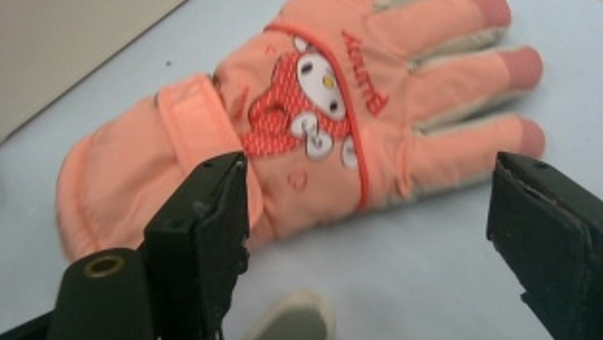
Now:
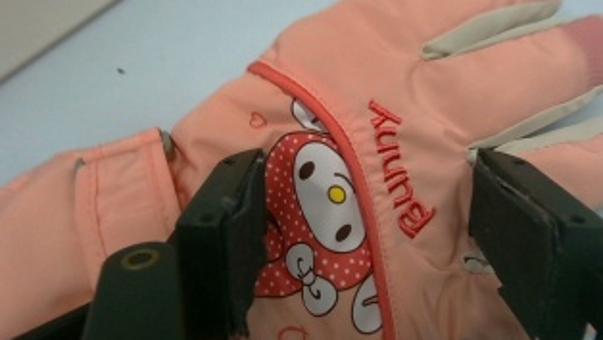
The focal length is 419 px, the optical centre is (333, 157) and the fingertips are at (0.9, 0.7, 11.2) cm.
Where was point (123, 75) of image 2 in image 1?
[171, 65]
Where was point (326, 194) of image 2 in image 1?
[321, 82]
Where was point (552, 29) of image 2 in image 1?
out of view
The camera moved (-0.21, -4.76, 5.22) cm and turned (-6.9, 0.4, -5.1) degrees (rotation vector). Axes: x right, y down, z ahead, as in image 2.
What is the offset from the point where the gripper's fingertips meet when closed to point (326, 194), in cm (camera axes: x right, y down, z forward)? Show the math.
Match in image 1: (321, 82)
Lens distortion: small
Corrected for the turn = (321, 82) rotated by (6.9, -0.4, 5.1) degrees = (327, 28)
Shift in y = 28 - 194 = -166 px
Pixels from centre = 28 - 157 = -129 px
Depth = (focal length · move down - pixels from centre · move ahead) / shift = (419 · (-4.76) - (-129) · 5.22) / (-166) = (-1994.44 - (-673.38)) / (-166) = -1321.06 / (-166) = 8.0 cm
Right of the camera = (x - centre x) · depth / focal length = (326 - 333) · 8.0 / 419 = -0.1 cm
Down from the camera = (y - centre y) · depth / focal length = (194 - 157) · 8.0 / 419 = 0.7 cm
Offset = (right, down, depth) - fingertips = (-0.1, 0.7, 8.0) - (0.9, 0.7, 11.2) = (-1.0, 0.0, -3.2) cm
Would closing now pinch that exact spot? maybe
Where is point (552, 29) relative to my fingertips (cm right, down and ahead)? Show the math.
Match in image 1: out of view, so can't triangulate
Depth by eye ≈ 10.5 cm
Right of the camera = (x - centre x) · depth / focal length = (552 - 333) · 10.5 / 419 = 5.5 cm
Down from the camera = (y - centre y) · depth / focal length = (29 - 157) · 10.5 / 419 = -3.2 cm
Offset = (right, down, depth) - fingertips = (5.5, -3.2, 10.5) - (0.9, 0.7, 11.2) = (4.6, -3.9, -0.7) cm
Would closing now pinch that exact spot? no
